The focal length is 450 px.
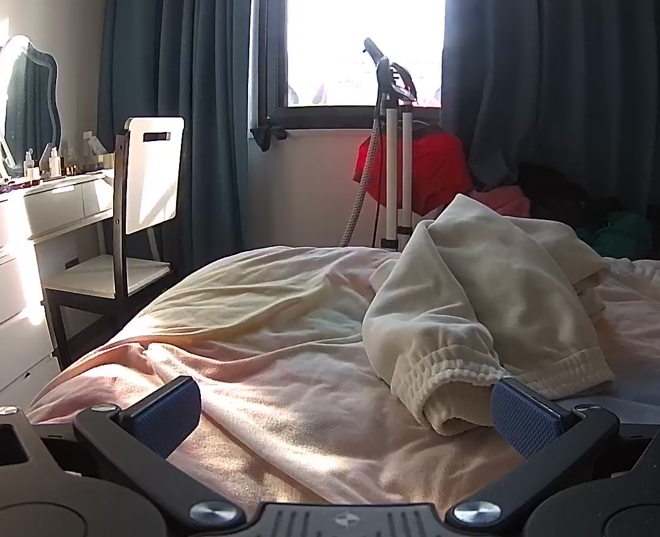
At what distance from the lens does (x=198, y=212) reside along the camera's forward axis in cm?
184.3

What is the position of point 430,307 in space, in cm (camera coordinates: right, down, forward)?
(11.0, 4.2, 48.6)

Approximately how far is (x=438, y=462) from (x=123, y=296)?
1210mm

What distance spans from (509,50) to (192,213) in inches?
57.12

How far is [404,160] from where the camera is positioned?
1.412m

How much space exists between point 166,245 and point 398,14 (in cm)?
139.5

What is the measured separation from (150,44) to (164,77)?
18.6 centimetres

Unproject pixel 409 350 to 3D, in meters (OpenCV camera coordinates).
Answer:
(0.069, 0.072, 0.389)

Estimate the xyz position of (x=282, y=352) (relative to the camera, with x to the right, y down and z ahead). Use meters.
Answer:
(-0.051, 0.089, 0.472)

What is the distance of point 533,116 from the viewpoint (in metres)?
1.560

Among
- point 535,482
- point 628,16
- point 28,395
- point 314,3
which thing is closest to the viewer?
point 535,482

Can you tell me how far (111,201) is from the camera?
4.721ft

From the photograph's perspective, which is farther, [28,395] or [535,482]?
[28,395]

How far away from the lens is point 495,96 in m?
1.557

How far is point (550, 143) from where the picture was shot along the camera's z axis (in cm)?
158.9

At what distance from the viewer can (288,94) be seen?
1.891 metres

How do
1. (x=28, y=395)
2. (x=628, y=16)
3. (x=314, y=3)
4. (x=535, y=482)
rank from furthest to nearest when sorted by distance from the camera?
(x=314, y=3) → (x=628, y=16) → (x=28, y=395) → (x=535, y=482)

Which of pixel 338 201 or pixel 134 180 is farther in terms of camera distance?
pixel 338 201

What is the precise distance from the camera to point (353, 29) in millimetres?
1741

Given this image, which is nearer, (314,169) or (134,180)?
(134,180)

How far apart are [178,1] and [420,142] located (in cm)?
126.0

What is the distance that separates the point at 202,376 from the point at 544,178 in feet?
5.026

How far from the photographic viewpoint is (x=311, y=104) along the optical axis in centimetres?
188.6
